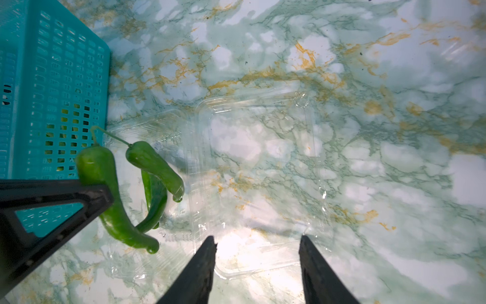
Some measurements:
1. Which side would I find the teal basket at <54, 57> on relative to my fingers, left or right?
left
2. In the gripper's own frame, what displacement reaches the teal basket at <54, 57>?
left 25.7 cm; up 8.8 cm; forward 18.1 cm
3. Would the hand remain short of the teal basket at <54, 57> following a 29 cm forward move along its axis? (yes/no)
no
